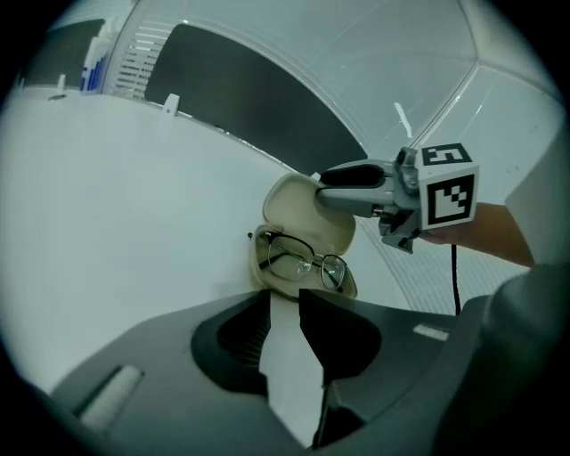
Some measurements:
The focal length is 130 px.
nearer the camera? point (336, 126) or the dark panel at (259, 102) Closer: the dark panel at (259, 102)
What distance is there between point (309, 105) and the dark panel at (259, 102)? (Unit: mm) Looks like 157 mm.
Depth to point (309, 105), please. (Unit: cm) It's about 34.3 cm away.
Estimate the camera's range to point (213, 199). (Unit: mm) That's 177 mm.
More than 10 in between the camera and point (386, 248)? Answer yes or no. Yes
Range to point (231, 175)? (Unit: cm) That's 24.4 cm.
